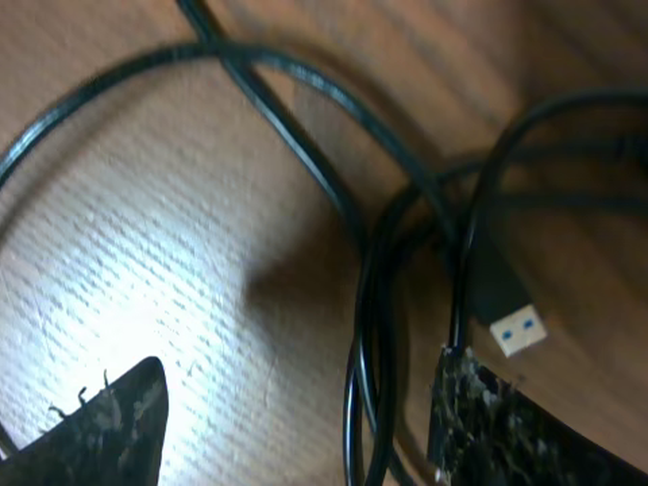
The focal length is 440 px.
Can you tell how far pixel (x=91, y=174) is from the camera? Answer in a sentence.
In this image, the depth of pixel (x=91, y=174) is roughly 4.7 inches.

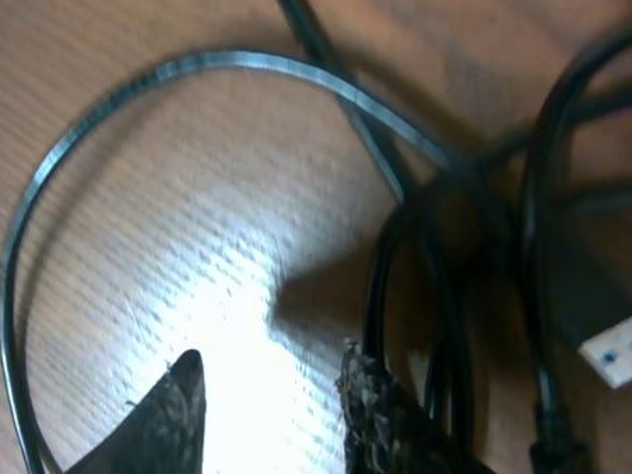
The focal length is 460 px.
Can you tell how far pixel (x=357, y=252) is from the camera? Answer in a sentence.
In this image, the depth of pixel (x=357, y=252) is roughly 4.3 inches.

